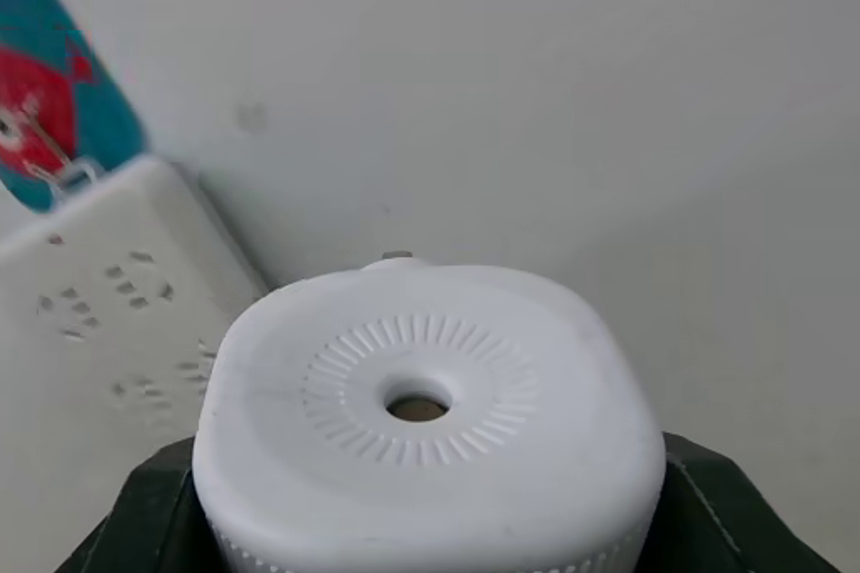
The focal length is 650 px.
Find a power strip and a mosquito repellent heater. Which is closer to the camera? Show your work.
Power strip: at (131, 281), depth ≈ 23.3 cm
Mosquito repellent heater: at (428, 461), depth ≈ 7.4 cm
Depths: 7.4 < 23.3
Closer: mosquito repellent heater
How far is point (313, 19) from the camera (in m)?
0.20
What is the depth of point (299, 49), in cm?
20.1
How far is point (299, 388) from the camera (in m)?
0.09
